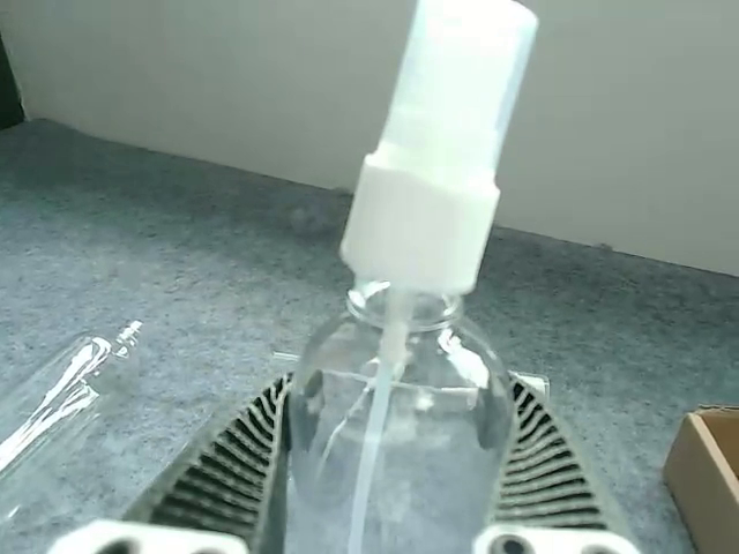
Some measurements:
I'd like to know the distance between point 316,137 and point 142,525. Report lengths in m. 0.476
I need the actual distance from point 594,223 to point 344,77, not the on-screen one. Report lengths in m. 0.254
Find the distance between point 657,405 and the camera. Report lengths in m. 0.293
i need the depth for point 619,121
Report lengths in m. 0.395
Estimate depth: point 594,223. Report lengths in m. 0.441
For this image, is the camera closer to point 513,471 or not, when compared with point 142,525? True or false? False
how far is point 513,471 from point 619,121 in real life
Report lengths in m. 0.372
